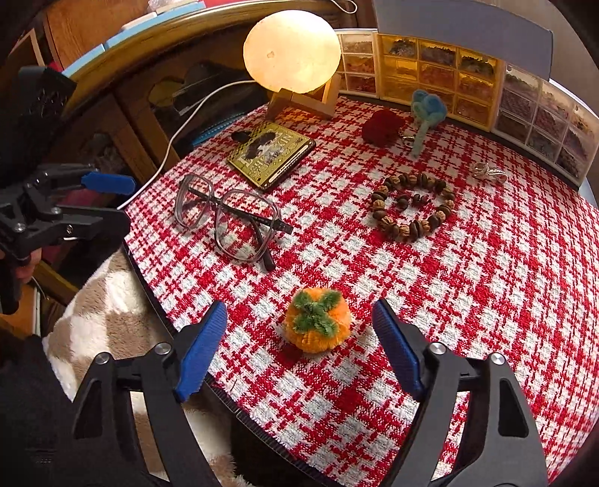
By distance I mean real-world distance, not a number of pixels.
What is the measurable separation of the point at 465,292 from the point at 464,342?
0.033m

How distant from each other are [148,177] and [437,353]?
0.484 m

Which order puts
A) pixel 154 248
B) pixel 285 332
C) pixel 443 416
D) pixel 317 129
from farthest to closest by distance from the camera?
1. pixel 317 129
2. pixel 154 248
3. pixel 285 332
4. pixel 443 416

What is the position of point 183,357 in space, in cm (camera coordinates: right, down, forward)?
(-4.2, 4.1, 6.9)

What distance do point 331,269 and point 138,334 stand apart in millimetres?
177

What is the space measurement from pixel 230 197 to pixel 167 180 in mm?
146

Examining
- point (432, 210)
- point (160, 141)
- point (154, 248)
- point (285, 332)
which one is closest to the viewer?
point (285, 332)

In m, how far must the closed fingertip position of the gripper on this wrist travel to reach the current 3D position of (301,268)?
0.032

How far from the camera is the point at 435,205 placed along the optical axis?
0.525 feet

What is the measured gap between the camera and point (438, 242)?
5.58 inches

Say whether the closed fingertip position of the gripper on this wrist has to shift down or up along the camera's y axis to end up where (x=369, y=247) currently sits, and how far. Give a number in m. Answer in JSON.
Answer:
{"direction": "up", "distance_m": 0.034}

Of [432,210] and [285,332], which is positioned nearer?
[285,332]

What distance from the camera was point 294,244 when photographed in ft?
0.551

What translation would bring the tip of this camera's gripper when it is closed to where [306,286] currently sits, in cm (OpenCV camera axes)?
(0.4, -0.9, 1.7)

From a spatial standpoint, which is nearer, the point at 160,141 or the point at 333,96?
the point at 333,96

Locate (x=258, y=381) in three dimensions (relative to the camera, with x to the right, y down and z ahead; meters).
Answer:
(-0.023, 0.080, 0.115)

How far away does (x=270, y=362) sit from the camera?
0.399 ft

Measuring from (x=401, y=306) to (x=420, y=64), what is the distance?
0.319m

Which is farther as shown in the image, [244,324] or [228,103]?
[228,103]

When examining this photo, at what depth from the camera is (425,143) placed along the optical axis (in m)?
0.208

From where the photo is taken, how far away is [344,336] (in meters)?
0.111

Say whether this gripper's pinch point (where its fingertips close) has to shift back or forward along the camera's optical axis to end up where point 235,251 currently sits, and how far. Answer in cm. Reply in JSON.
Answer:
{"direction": "forward", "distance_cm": 4.4}

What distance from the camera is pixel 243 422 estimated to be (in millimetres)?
102

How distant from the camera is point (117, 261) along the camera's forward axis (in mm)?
212

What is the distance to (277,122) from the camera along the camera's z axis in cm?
29.1

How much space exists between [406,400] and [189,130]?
49.2cm

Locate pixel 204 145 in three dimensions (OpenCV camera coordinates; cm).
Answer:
(-14.3, -14.9, 31.0)
